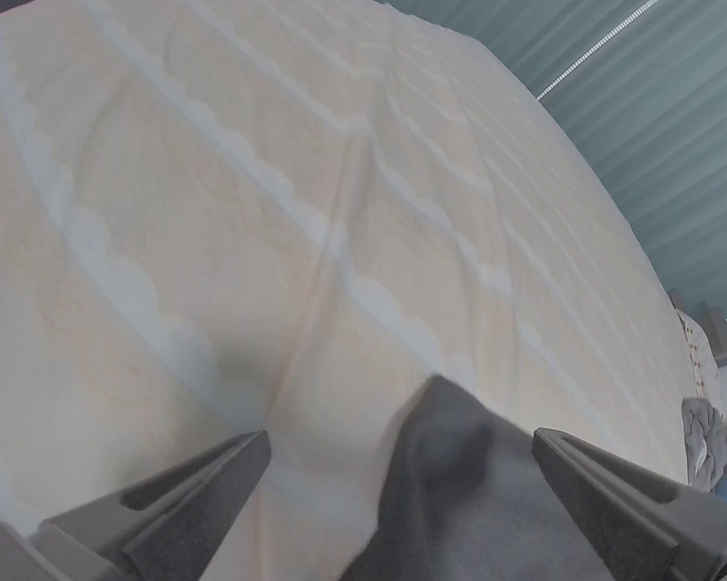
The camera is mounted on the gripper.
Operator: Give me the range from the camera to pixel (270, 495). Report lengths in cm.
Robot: 7.8
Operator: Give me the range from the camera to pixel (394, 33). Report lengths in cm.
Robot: 31.9
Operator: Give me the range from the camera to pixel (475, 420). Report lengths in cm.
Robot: 11.0
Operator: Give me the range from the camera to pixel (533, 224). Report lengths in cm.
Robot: 25.3
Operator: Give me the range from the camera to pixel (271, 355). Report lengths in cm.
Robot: 9.7
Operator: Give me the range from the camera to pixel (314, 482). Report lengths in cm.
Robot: 8.5
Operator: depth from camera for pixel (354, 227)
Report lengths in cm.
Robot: 13.7
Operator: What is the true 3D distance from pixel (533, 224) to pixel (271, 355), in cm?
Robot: 26.6
